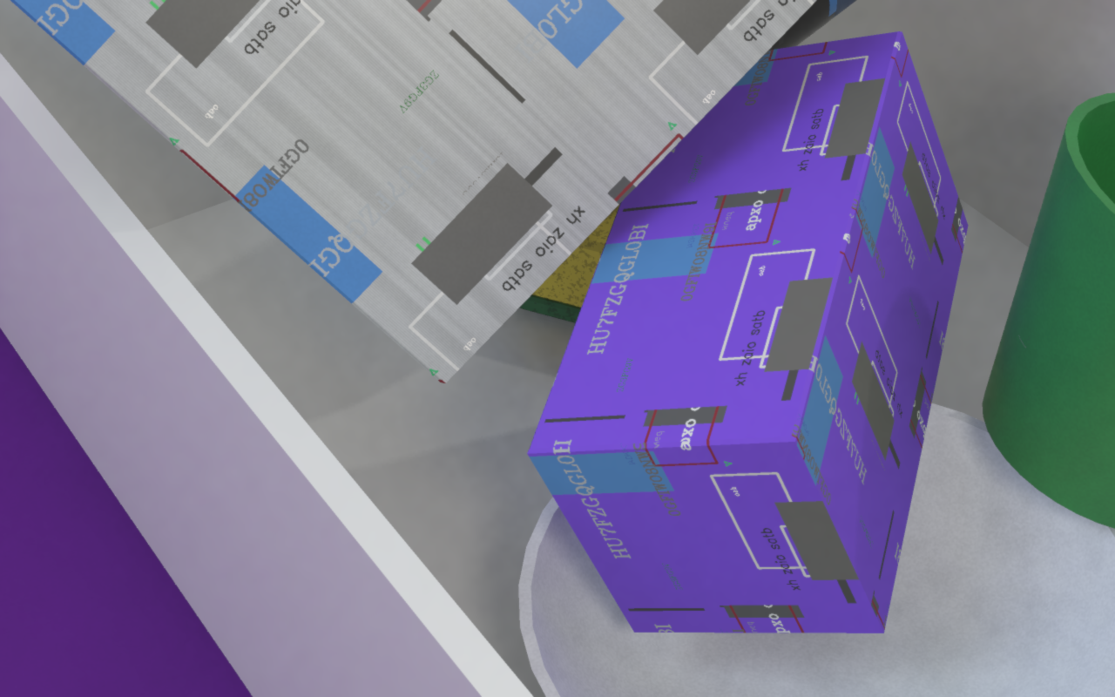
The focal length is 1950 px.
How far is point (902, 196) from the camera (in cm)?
47.8
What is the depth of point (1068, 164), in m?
0.44
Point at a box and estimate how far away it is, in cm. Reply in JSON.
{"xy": [764, 354], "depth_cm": 42.3}
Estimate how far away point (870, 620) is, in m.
0.44
